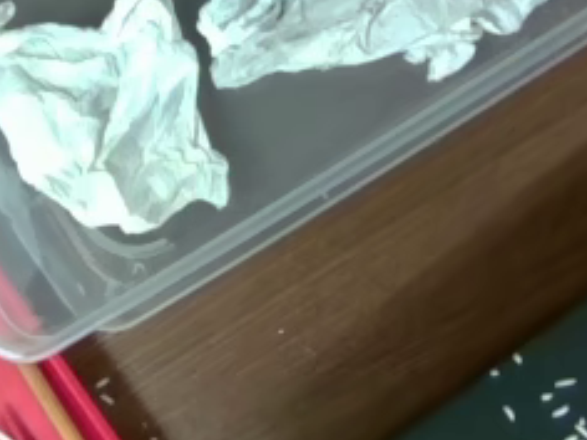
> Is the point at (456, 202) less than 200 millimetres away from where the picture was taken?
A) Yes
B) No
B
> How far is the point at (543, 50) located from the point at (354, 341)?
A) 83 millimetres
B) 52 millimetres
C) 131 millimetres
C
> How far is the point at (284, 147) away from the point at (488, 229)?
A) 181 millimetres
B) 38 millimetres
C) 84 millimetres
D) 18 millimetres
C
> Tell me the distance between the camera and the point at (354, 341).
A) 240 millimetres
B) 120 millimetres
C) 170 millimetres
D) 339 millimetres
D
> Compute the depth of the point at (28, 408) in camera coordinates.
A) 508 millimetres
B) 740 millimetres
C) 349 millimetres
C
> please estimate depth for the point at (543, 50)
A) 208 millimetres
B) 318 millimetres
B
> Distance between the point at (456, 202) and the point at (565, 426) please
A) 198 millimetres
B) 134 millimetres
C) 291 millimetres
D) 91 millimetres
D
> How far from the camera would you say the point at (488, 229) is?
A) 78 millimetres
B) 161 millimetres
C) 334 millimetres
C
